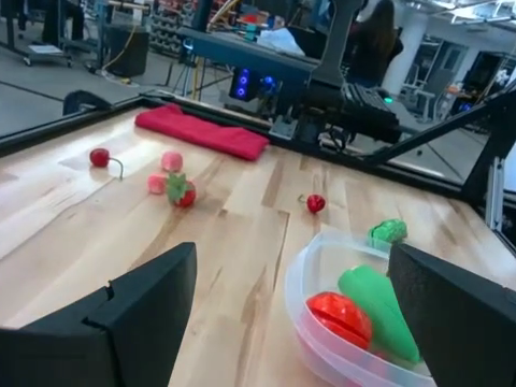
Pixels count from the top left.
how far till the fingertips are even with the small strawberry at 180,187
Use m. 0.332 m
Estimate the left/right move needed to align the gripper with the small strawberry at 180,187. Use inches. Left 4.7 in
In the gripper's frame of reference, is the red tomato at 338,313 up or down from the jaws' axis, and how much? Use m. Down 0.117 m
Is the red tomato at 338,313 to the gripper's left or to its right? Right
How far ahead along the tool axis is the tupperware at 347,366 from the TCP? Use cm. 9.1 cm
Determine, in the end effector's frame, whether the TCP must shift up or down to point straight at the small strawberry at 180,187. Down
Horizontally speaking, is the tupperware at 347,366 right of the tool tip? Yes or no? Yes
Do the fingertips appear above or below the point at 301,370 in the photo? Above
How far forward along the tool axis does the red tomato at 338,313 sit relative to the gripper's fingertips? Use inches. 4.8 in
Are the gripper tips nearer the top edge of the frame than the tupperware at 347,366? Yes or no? Yes
